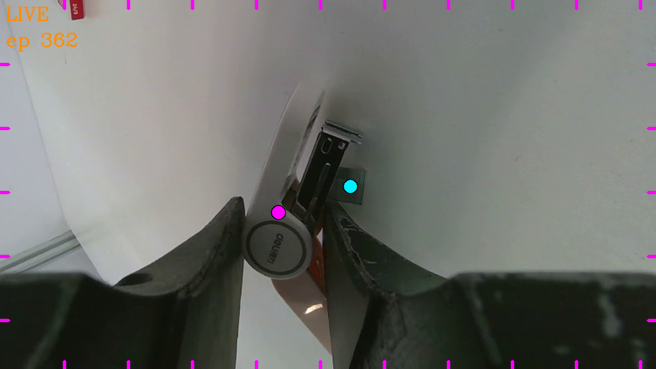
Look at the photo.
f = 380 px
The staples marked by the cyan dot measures 1.1cm across.
